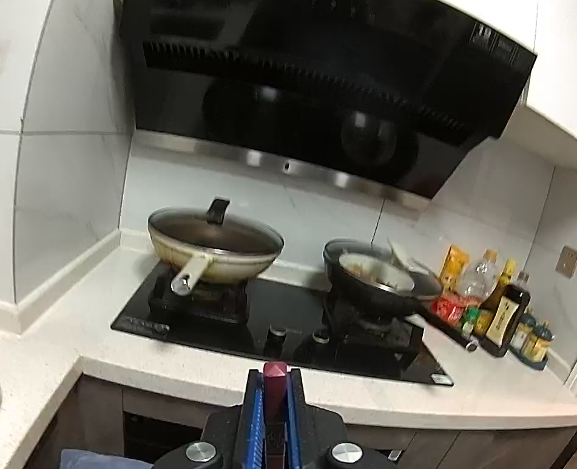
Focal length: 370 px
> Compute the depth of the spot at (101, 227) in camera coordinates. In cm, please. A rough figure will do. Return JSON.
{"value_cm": 94}
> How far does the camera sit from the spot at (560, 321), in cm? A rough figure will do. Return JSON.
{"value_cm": 98}
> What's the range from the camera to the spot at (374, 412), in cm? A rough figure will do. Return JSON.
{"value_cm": 62}
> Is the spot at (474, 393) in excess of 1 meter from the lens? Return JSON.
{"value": false}
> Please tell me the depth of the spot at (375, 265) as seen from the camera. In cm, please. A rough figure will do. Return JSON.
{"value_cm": 101}
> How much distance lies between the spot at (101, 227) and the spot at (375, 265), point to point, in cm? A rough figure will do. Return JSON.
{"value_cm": 77}
